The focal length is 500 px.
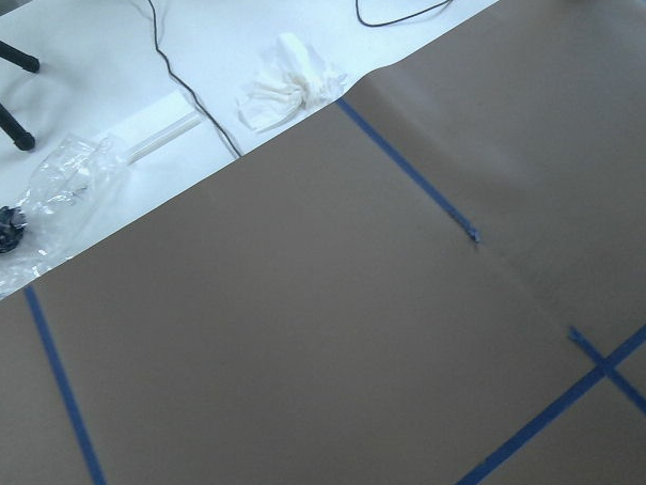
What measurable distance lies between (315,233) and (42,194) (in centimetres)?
39.8

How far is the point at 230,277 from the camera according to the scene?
495mm

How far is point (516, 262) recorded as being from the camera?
472mm

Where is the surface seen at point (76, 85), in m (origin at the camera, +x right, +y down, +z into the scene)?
(-0.398, -0.253, 0.800)

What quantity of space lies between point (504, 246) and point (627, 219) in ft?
0.402

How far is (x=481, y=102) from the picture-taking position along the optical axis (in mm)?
570

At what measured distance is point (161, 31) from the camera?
2.766ft

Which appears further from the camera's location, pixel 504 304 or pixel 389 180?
pixel 389 180

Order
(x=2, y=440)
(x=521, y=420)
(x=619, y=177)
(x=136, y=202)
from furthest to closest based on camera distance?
(x=136, y=202) → (x=619, y=177) → (x=2, y=440) → (x=521, y=420)

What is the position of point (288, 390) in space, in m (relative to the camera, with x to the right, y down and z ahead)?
(-0.030, 0.130, 0.436)

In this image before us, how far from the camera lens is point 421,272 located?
18.76 inches

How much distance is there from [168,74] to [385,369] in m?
0.602

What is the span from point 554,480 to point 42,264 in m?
0.608

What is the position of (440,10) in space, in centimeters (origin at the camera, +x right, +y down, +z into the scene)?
(18.8, -37.2, 79.5)

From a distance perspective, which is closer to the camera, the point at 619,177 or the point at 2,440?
the point at 2,440

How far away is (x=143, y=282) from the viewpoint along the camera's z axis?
502 millimetres

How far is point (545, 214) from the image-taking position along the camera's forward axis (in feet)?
1.619

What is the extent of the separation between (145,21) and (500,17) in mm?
587

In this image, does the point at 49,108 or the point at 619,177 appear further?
the point at 49,108

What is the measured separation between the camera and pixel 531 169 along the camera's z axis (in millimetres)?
520

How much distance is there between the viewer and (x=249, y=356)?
0.455 metres

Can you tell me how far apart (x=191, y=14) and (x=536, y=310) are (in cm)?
74.1

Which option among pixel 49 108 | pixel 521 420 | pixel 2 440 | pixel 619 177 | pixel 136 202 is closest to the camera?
pixel 521 420
